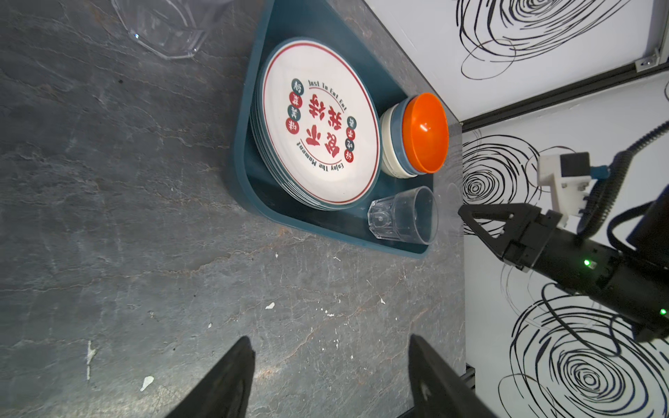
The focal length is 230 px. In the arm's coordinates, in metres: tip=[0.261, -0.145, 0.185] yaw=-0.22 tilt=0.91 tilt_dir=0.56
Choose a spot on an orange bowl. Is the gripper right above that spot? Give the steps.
Orange bowl: at (423, 122)
Where the gripper would land: (201, 287)
Error right in the image ≈ 0.294 m
Error up in the image ≈ 0.224 m
Image right, in the arm's axes = (cos(yaw), sin(yaw)) = (cos(-0.22), sin(-0.22)) = (0.976, -0.218)
Image up, in the arm's axes = (-sin(yaw), cos(yaw)) = (0.218, 0.976)
Move = error right * image right + error up * image up = 0.294 * (0.976, -0.218) + 0.224 * (0.218, 0.976) = (0.336, 0.155) m
Target = tip + move = (0.261, -0.145) + (0.336, 0.155) = (0.597, 0.010) m
Length of the move = sqrt(0.336^2 + 0.155^2) = 0.370 m
Lined up (within 0.02 m)? 0.370 >= 0.02, so no
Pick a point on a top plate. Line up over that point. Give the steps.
Top plate: at (317, 108)
Where the gripper would land: (201, 287)
Error right in the image ≈ 0.116 m
Error up in the image ≈ 0.204 m
Image right, in the arm's axes = (cos(yaw), sin(yaw)) = (cos(-0.22), sin(-0.22)) = (0.976, -0.218)
Image up, in the arm's axes = (-sin(yaw), cos(yaw)) = (0.218, 0.976)
Move = error right * image right + error up * image up = 0.116 * (0.976, -0.218) + 0.204 * (0.218, 0.976) = (0.158, 0.174) m
Target = tip + move = (0.261, -0.145) + (0.158, 0.174) = (0.419, 0.029) m
Length of the move = sqrt(0.158^2 + 0.174^2) = 0.235 m
Lined up before moving (within 0.02 m)? 0.235 >= 0.02, so no
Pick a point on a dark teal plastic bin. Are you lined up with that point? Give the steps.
Dark teal plastic bin: at (291, 18)
Where the gripper would land: (201, 287)
Error right in the image ≈ 0.065 m
Error up in the image ≈ 0.282 m
Image right, in the arm's axes = (cos(yaw), sin(yaw)) = (cos(-0.22), sin(-0.22)) = (0.976, -0.218)
Image up, in the arm's axes = (-sin(yaw), cos(yaw)) = (0.218, 0.976)
Move = error right * image right + error up * image up = 0.065 * (0.976, -0.218) + 0.282 * (0.218, 0.976) = (0.125, 0.261) m
Target = tip + move = (0.261, -0.145) + (0.125, 0.261) = (0.386, 0.116) m
Length of the move = sqrt(0.125^2 + 0.261^2) = 0.289 m
Lined up (within 0.02 m)? 0.289 >= 0.02, so no
